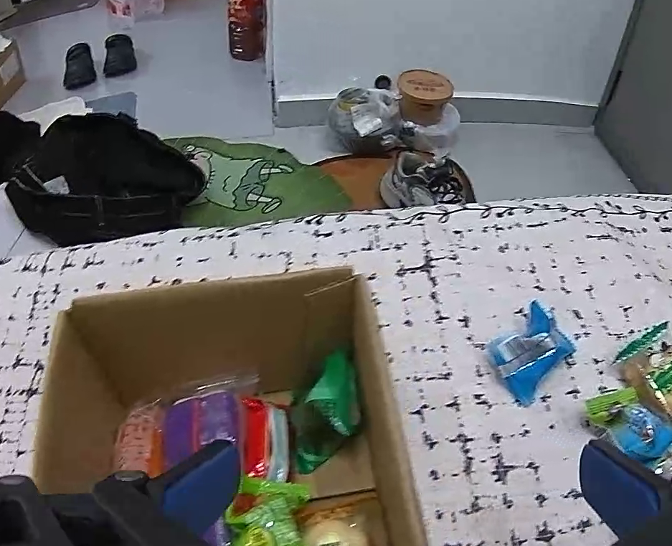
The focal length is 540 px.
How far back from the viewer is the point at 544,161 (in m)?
1.30

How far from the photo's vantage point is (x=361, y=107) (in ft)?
3.79

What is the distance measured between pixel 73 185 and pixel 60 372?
74.8 cm

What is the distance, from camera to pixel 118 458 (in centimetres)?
25.8

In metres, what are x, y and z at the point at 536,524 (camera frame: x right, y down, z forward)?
(0.107, 0.138, 0.253)

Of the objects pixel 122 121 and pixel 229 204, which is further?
pixel 229 204

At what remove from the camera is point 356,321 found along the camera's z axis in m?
0.26

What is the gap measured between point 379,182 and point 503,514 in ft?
3.21

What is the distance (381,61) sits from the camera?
4.232 ft

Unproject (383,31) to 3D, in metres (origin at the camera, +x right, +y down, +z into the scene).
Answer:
(0.101, -0.606, 1.231)

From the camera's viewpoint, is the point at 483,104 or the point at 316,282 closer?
the point at 316,282

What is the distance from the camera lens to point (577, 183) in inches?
49.17

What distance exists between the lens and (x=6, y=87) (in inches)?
58.69

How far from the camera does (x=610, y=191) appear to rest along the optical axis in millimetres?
1235

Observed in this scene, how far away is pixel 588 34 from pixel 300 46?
2.515ft

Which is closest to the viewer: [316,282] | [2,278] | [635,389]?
[316,282]

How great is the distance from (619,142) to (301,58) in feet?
2.94
